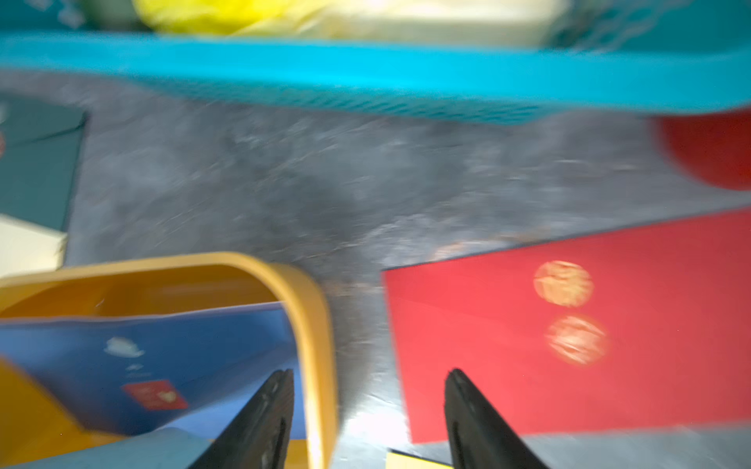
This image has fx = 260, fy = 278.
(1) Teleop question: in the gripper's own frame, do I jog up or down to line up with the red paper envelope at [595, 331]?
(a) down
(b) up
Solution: a
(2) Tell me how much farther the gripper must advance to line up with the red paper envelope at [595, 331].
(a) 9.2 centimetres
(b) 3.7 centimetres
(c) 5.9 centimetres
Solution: c
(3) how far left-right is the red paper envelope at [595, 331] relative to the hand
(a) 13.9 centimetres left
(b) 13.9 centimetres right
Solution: b
